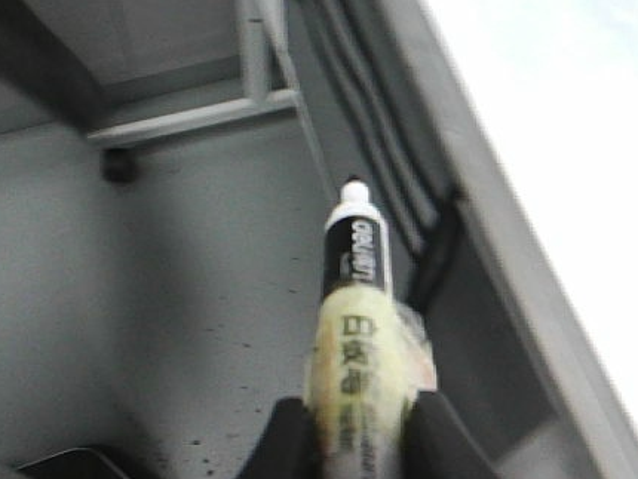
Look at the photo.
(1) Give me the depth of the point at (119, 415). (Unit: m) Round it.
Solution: approximately 1.09 metres
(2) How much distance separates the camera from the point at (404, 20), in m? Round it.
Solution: approximately 0.35 metres
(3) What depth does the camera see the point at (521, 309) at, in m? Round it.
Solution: approximately 0.29 metres
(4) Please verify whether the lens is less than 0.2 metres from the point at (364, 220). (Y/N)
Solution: Y
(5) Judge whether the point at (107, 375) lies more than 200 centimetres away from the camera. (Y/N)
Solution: N
